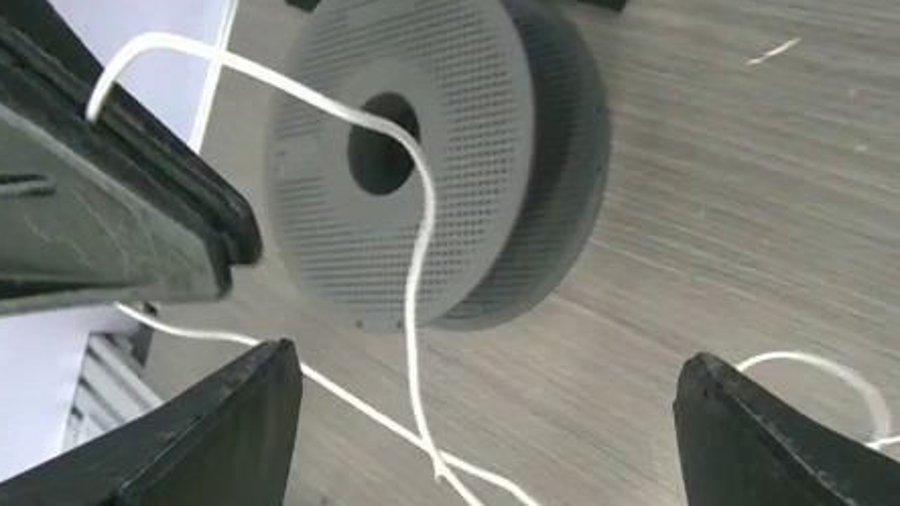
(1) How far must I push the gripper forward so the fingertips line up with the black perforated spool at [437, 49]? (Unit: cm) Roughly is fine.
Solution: I'd say 28 cm.
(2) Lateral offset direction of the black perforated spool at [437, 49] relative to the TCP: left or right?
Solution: Should be left.
